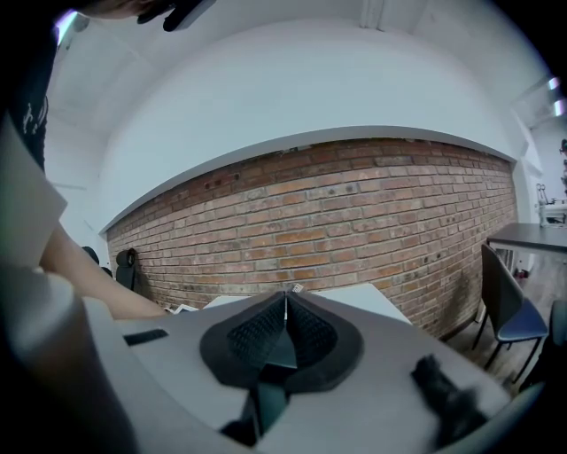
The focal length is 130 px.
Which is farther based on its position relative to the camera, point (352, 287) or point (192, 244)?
point (192, 244)

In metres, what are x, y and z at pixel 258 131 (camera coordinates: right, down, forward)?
(-0.114, -0.404, 0.495)

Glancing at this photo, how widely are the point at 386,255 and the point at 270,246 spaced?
0.56m

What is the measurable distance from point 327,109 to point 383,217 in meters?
0.55

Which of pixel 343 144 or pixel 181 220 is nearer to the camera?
pixel 343 144

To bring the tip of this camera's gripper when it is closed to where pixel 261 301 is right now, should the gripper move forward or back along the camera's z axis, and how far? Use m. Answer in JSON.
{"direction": "back", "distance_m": 0.023}

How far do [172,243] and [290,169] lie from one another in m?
0.89

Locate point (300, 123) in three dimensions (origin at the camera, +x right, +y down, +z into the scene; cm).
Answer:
(6.4, -41.9, 46.6)

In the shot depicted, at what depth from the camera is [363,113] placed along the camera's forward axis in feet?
1.39

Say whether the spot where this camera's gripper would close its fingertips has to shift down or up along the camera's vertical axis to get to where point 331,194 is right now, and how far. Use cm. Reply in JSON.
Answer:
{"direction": "up", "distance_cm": 19.9}

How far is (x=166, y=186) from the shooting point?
64.6cm

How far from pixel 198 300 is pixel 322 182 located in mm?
1014

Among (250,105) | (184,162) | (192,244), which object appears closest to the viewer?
(250,105)

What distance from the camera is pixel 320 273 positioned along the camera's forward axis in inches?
23.44

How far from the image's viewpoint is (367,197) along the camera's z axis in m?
0.56

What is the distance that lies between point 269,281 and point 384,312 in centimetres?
50.0

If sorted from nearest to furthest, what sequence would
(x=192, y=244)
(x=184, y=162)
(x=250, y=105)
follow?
(x=250, y=105) → (x=184, y=162) → (x=192, y=244)

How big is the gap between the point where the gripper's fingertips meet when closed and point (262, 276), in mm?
578

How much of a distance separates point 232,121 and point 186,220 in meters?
0.62

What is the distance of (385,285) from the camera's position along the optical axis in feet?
1.77

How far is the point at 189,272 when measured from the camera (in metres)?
0.72

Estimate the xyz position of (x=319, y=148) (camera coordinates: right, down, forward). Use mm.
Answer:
(168, -382, 591)

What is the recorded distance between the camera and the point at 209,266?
69.4 cm

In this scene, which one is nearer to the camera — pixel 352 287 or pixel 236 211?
pixel 352 287

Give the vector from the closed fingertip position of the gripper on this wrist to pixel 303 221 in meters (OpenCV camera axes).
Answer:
(0.091, -0.077, 0.501)

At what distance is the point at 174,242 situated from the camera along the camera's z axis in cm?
74.4

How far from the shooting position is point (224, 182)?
2.212ft
